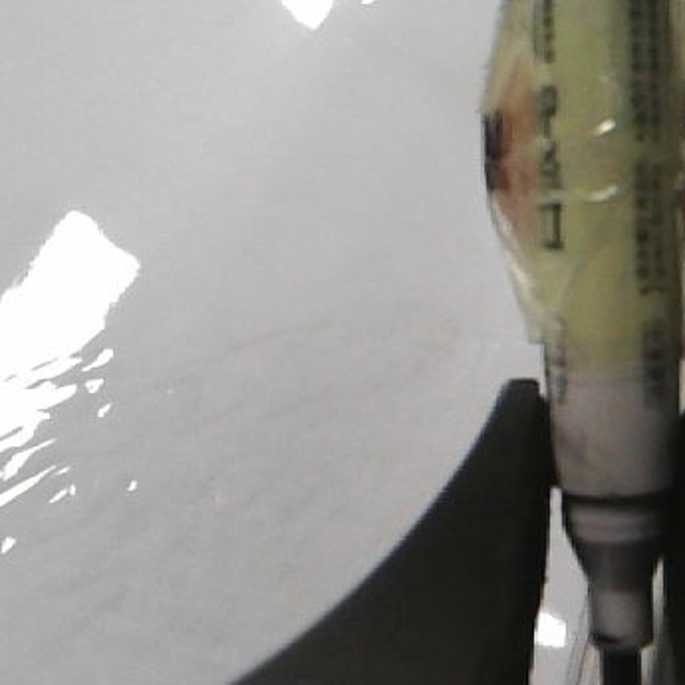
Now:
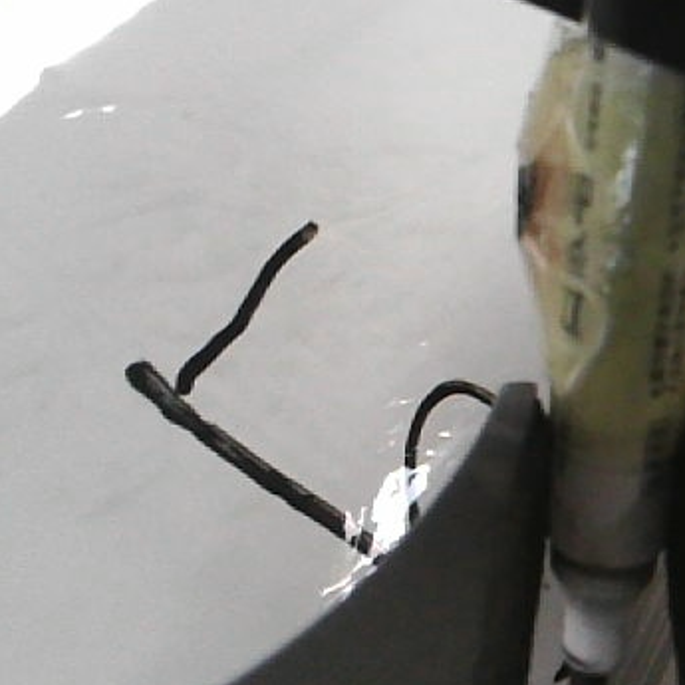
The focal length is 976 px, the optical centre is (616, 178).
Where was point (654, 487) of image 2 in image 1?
moved
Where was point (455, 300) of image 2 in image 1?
[333, 462]
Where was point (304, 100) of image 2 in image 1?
[146, 334]
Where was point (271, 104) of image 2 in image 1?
[115, 349]
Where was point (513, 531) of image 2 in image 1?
on the gripper
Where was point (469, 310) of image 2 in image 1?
[349, 466]
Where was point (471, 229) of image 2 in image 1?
[334, 392]
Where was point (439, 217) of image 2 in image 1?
[300, 392]
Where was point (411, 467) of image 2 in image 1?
hidden
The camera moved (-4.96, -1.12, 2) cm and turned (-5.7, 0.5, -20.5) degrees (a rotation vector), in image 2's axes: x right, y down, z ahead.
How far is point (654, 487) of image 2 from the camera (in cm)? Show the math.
Same point in image 1: it moved, so can't triangulate
Estimated depth ~ 10.6 cm
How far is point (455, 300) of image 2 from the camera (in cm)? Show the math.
Same point in image 1: (333, 462)
Lens distortion: small
Corrected for the turn = (333, 462) rotated by (5.7, -0.5, 20.5) degrees = (266, 246)
Parallax in x = 266 - 455 = -189 px
Pixels from centre = 266 - 616 = -350 px
Depth = (focal length * move right - pixels from centre * move ahead) / parallax = (976 * (-4.96) - (-350) * 2) / (-189) = (-4840.96 - (-700)) / (-189) = -4140.96 / (-189) = 21.9 cm
